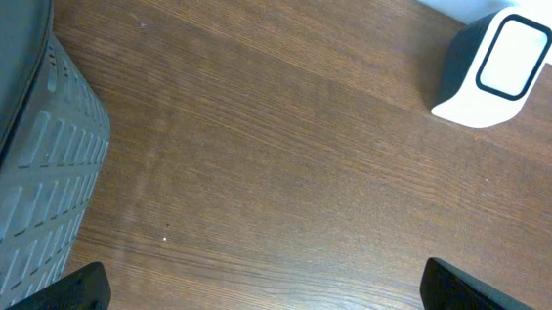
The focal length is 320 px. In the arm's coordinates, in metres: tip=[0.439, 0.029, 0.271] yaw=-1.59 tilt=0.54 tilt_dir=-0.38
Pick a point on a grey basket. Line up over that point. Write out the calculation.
Grey basket: at (14, 254)
Spot straight below the gripper: (216, 205)
Gap right in the image: about -0.114 m
Gap up in the image: about -0.010 m
Image right, in the arm's axes = (cos(yaw), sin(yaw)) = (cos(-1.59), sin(-1.59)) = (-0.019, -1.000)
Image up, in the arm's axes = (-sin(yaw), cos(yaw)) = (1.000, -0.019)
Move = gap right * image right + gap up * image up = -0.114 * (-0.019, -1.000) + (-0.010) * (1.000, -0.019) = (-0.008, 0.114) m
Goal = tip + move = (0.439, 0.029) + (-0.008, 0.114) = (0.431, 0.143) m
Distance to move = sqrt((-0.008)^2 + 0.114^2) = 0.114 m
Lined up to begin with (within 0.02 m)? 0.114 >= 0.02, so no
